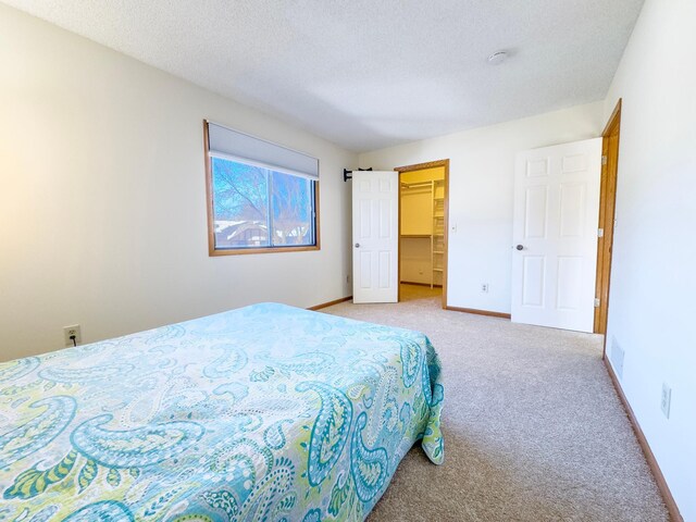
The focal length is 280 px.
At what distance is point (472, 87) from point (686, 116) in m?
1.81

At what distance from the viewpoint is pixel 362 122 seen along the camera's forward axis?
3328 millimetres

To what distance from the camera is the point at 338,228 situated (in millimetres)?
4270

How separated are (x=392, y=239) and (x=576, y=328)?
243 cm

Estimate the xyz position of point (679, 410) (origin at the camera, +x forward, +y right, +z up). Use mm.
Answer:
(1035, 1229, -555)

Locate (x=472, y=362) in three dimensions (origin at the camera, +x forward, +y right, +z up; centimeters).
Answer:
(226, 101, -82)

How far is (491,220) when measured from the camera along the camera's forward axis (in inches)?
139

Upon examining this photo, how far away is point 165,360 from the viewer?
107 centimetres

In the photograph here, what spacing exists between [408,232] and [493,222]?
99.8 inches

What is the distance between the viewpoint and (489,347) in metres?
2.56

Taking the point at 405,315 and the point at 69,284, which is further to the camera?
the point at 405,315

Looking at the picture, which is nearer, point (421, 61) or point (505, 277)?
point (421, 61)

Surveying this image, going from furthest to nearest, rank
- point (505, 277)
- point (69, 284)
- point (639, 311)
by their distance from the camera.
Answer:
point (505, 277) > point (69, 284) > point (639, 311)

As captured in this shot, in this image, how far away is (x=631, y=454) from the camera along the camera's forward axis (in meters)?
1.31

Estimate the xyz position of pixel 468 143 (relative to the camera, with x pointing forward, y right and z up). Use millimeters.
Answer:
(3629, 1563, 1535)

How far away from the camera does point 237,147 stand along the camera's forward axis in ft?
9.27

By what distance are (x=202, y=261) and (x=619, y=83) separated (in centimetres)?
381

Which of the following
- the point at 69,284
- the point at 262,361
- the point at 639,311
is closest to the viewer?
the point at 262,361

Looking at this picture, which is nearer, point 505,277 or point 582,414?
point 582,414

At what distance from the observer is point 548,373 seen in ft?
6.76

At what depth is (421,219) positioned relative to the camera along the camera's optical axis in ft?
19.0

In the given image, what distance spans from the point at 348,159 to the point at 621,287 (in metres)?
3.60

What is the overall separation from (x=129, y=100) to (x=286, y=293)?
227 centimetres
